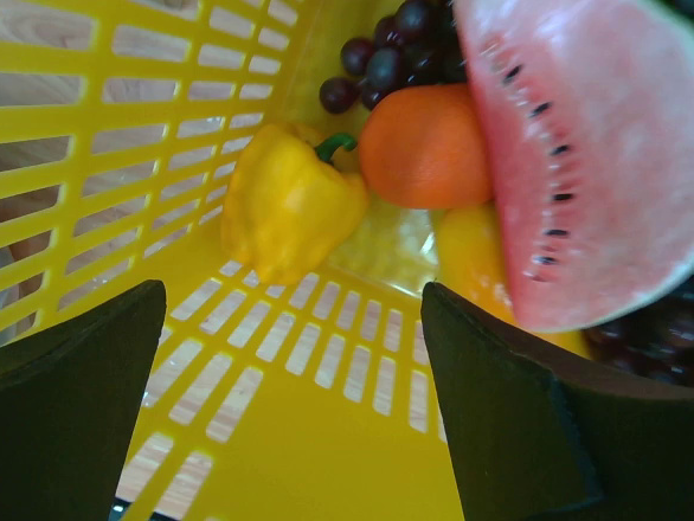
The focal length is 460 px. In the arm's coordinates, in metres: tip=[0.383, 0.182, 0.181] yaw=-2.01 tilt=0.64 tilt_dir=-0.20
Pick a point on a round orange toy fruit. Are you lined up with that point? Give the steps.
Round orange toy fruit: pixel (422, 150)
Going straight down, the gripper lands at: (328, 230)
Error right in the image: about 0.044 m
Error up in the image: about 0.041 m
Image right, in the arm's axes = (cos(yaw), sin(yaw)) = (cos(-2.01), sin(-2.01)) = (-0.425, -0.905)
Image up, in the arm's axes = (-sin(yaw), cos(yaw)) = (0.905, -0.425)
Move = error right * image right + error up * image up = 0.044 * (-0.425, -0.905) + 0.041 * (0.905, -0.425) = (0.018, -0.057) m
Target = tip + move = (0.383, 0.182) + (0.018, -0.057) = (0.401, 0.125) m
Length of the move = sqrt(0.018^2 + (-0.057)^2) = 0.060 m
Lined up (within 0.02 m)? 0.060 >= 0.02, so no
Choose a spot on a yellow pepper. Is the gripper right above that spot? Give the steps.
Yellow pepper: pixel (289, 207)
Going straight down, the gripper lands at: (328, 230)
Error right in the image: about -0.018 m
Error up in the image: about 0.013 m
Image right, in the arm's axes = (cos(yaw), sin(yaw)) = (cos(-2.01), sin(-2.01)) = (-0.425, -0.905)
Image up, in the arm's axes = (-sin(yaw), cos(yaw)) = (0.905, -0.425)
Move = error right * image right + error up * image up = -0.018 * (-0.425, -0.905) + 0.013 * (0.905, -0.425) = (0.019, 0.011) m
Target = tip + move = (0.383, 0.182) + (0.019, 0.011) = (0.402, 0.193) m
Length of the move = sqrt(0.019^2 + 0.011^2) = 0.022 m
Lined up (within 0.02 m)? 0.022 >= 0.02, so no
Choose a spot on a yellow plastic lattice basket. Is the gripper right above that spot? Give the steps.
Yellow plastic lattice basket: pixel (90, 121)
Going straight down, the gripper lands at: (328, 230)
Error right in the image: about -0.058 m
Error up in the image: about 0.055 m
Image right, in the arm's axes = (cos(yaw), sin(yaw)) = (cos(-2.01), sin(-2.01)) = (-0.425, -0.905)
Image up, in the arm's axes = (-sin(yaw), cos(yaw)) = (0.905, -0.425)
Move = error right * image right + error up * image up = -0.058 * (-0.425, -0.905) + 0.055 * (0.905, -0.425) = (0.074, 0.029) m
Target = tip + move = (0.383, 0.182) + (0.074, 0.029) = (0.457, 0.211) m
Length of the move = sqrt(0.074^2 + 0.029^2) = 0.079 m
Lined up (within 0.02 m)? 0.079 >= 0.02, so no
